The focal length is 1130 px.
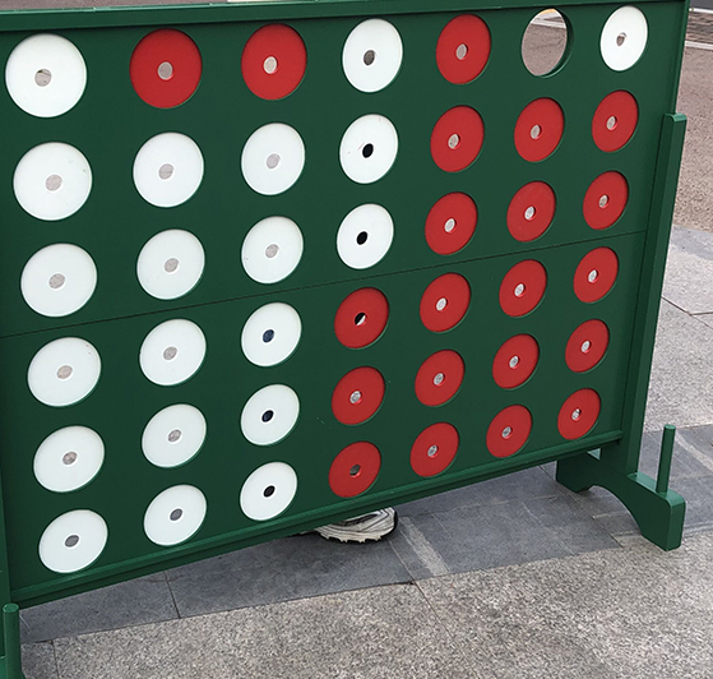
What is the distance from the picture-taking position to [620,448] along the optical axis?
305cm

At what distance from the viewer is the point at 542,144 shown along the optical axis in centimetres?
260

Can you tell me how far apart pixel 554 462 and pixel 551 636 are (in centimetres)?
87

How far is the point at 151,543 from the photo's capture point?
237 cm

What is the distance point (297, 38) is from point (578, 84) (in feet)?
2.50

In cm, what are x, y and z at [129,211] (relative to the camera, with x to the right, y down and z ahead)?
(-42, -24, 207)

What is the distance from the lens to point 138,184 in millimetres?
2059

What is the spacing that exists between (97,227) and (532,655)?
1.34m

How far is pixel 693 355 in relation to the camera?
413 centimetres

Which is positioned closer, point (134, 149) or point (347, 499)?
point (134, 149)

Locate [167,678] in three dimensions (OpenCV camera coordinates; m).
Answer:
(-0.40, 0.72, 2.38)

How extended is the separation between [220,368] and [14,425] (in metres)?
0.43

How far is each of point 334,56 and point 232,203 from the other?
0.35 metres

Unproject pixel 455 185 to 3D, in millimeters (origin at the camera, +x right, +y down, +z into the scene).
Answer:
(220, -341, 2501)

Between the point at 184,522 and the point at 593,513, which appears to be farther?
the point at 593,513

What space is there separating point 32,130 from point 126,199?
22 centimetres

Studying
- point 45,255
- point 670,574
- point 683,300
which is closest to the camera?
point 45,255

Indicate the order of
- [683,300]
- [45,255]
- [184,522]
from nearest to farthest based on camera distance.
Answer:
1. [45,255]
2. [184,522]
3. [683,300]

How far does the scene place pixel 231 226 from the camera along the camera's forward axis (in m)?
2.21

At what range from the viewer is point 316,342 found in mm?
2438

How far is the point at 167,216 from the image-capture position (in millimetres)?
2118

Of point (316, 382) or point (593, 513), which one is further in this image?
point (593, 513)

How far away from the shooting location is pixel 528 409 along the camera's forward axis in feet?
9.38
